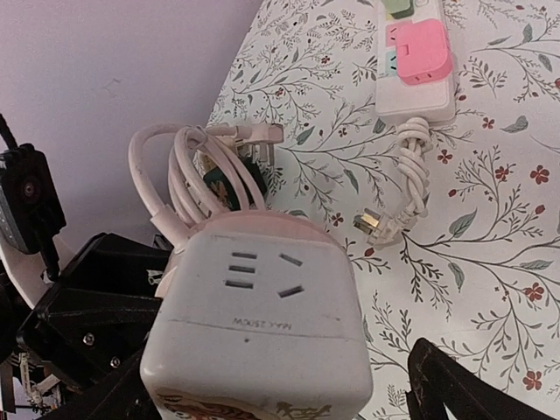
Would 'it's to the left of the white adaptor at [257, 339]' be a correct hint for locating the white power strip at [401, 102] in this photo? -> No.
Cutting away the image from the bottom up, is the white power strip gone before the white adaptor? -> No.
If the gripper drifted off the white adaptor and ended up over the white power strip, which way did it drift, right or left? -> Right.
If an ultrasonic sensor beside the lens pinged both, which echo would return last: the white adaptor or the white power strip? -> The white power strip.
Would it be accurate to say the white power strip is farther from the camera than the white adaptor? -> Yes.
